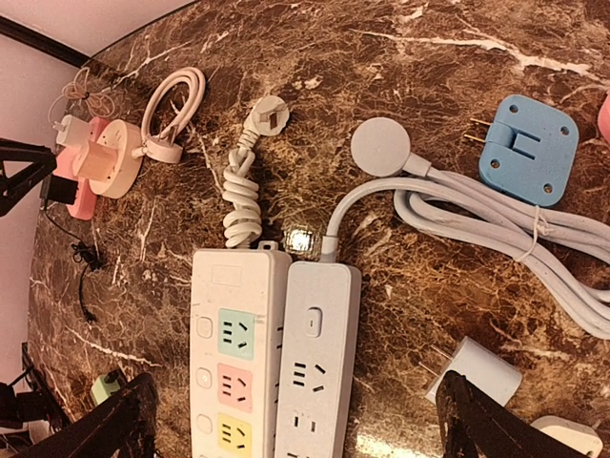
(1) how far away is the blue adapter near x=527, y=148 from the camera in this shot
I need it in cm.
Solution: The distance between the lens and the blue adapter near x=527, y=148 is 15.6 cm.
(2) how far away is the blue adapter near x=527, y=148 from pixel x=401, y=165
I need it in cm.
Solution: As the crow flies, pixel x=401, y=165 to the blue adapter near x=527, y=148 is 8.1 cm.
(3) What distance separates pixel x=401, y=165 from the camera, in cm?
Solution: From where the picture was taken, pixel x=401, y=165 is about 18.1 cm away.
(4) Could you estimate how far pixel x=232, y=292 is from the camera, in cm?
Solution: The camera's distance to pixel x=232, y=292 comes out to 22.8 cm.
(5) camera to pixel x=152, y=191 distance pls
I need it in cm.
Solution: Pixel x=152, y=191 is at a depth of 34.2 cm.
